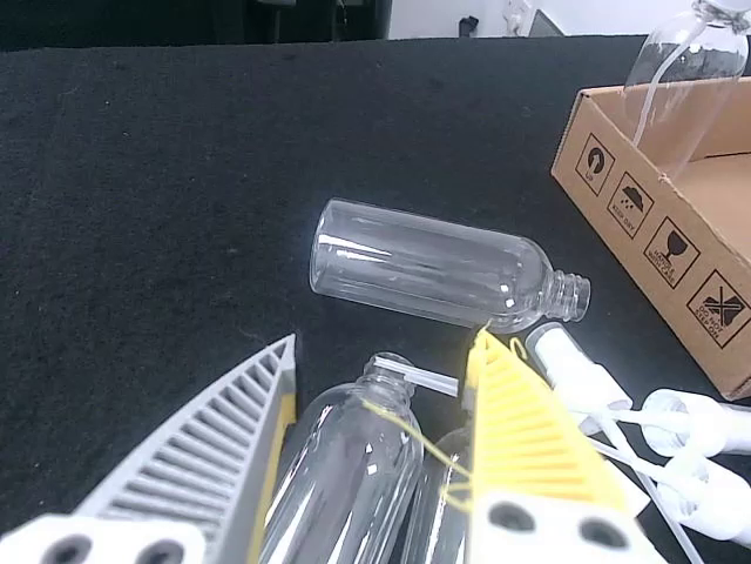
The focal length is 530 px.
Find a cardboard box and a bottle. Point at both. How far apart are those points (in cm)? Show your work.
Cardboard box: pixel (678, 234), depth ≈ 23.5 cm
Bottle: pixel (390, 259), depth ≈ 22.5 cm
Gap in the image plane ≈ 12.7 cm
Depth gap = 23.5 − 22.5 = 1.0 cm
Straight-line distance = √(gap in the image plane² + depth gap²) = √(12.7² + 1.0²) = 12.7 cm
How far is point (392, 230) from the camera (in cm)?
22.6
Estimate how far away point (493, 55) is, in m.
0.429
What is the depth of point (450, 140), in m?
0.345
